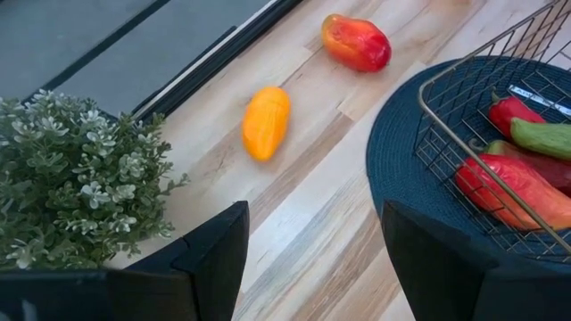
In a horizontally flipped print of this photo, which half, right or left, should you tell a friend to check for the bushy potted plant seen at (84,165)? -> Right.
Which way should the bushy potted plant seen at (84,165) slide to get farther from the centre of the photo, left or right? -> Left.
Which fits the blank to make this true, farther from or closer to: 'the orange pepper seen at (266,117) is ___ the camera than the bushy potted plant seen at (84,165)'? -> Farther from.
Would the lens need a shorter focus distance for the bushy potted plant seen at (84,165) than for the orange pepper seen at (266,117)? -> Yes.
